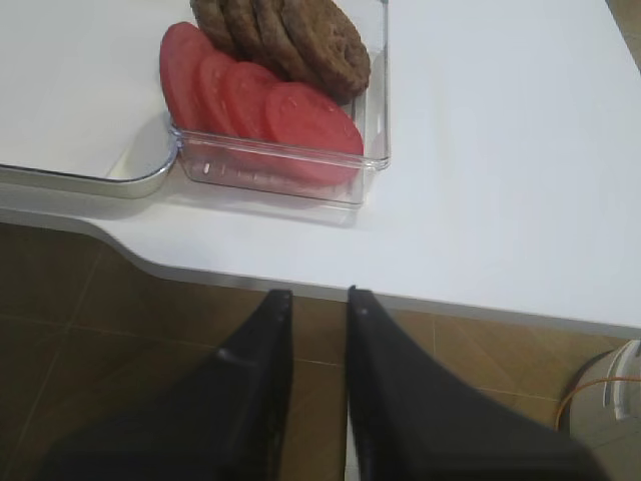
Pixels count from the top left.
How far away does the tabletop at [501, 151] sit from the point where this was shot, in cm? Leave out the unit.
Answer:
38.3
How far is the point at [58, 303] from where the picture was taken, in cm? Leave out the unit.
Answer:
108.0
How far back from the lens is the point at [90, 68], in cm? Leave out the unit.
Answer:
36.2
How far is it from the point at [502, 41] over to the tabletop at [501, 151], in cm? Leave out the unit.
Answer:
15.2
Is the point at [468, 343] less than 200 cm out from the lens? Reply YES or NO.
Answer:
YES
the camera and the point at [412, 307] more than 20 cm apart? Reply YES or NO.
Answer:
YES
